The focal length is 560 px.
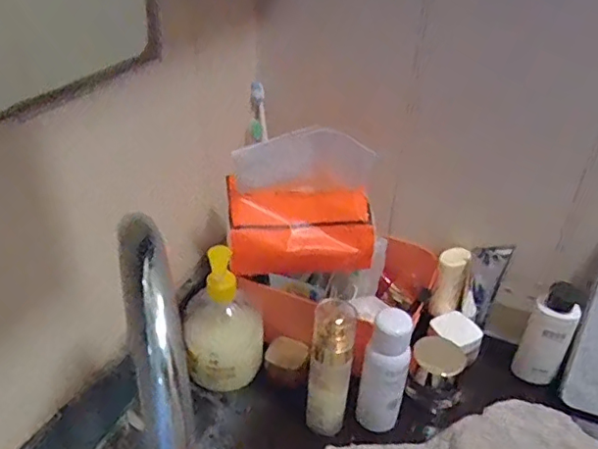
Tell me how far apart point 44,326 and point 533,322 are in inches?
19.57

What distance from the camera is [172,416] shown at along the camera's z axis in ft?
0.834

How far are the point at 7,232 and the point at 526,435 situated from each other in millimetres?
523

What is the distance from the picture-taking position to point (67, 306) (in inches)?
18.39

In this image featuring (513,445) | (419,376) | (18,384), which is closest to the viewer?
(18,384)

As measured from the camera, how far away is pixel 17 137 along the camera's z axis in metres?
0.422

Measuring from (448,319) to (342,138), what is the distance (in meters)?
0.280

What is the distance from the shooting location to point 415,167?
0.759m

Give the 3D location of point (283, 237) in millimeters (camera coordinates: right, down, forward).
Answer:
(-16, 14, 581)

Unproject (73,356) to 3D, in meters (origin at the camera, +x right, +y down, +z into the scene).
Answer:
(-0.191, 0.112, 0.471)

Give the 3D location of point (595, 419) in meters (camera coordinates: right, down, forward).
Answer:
(0.326, 0.214, 0.612)

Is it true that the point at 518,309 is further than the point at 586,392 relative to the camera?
Yes

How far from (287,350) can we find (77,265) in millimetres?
255

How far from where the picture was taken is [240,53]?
2.128 feet

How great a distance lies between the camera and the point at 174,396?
0.257 metres

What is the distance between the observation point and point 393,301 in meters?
0.729

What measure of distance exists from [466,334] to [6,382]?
495 millimetres

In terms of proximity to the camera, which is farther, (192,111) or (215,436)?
(192,111)

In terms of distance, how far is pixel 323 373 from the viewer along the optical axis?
53.7 cm

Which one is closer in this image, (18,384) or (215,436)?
(18,384)

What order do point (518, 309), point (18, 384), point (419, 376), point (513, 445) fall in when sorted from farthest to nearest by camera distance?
1. point (518, 309)
2. point (419, 376)
3. point (513, 445)
4. point (18, 384)

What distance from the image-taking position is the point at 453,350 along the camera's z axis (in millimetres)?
625

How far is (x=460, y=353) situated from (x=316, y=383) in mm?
182
